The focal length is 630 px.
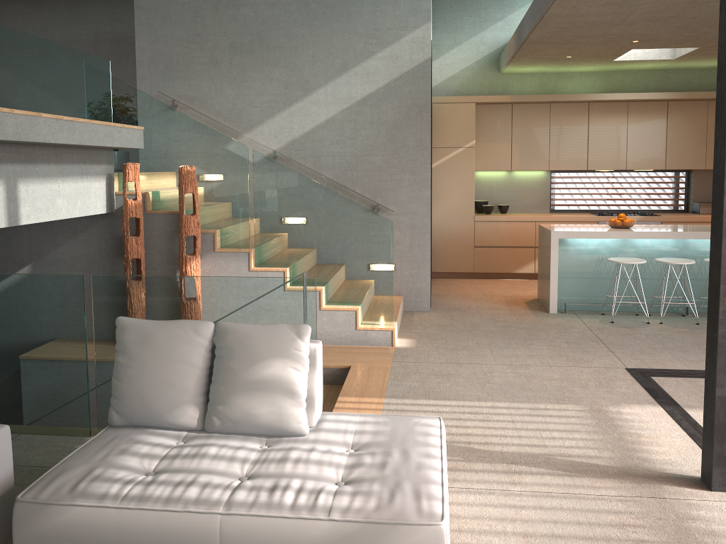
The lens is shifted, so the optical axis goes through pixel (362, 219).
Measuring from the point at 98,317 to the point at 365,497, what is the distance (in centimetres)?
215

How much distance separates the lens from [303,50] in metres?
6.85

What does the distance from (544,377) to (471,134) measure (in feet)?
15.2

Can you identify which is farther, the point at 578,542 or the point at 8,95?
the point at 8,95

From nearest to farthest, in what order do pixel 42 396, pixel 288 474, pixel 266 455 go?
pixel 288 474, pixel 266 455, pixel 42 396

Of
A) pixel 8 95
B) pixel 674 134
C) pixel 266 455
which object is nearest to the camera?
pixel 266 455

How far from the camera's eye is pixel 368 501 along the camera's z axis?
2.22 m

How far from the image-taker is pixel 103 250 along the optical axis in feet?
19.0

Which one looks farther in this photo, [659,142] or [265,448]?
[659,142]

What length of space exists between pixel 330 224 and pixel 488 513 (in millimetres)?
3162

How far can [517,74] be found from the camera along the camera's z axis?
9.18m

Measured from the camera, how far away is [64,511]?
2257mm

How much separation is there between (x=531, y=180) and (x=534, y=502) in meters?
6.81

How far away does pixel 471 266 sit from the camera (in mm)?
8873

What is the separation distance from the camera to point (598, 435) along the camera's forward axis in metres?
3.71

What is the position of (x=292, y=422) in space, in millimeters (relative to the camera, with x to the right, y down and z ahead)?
(-314, 904, 2785)

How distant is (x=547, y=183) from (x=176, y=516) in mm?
7984

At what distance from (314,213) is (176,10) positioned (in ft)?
10.2

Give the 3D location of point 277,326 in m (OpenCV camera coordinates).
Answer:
(-0.40, 0.50, 2.93)

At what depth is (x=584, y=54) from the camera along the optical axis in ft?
25.2

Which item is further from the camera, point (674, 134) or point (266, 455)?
point (674, 134)

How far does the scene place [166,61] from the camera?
703 centimetres

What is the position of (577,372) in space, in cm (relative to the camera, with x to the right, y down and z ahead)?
(166, 118, 485)
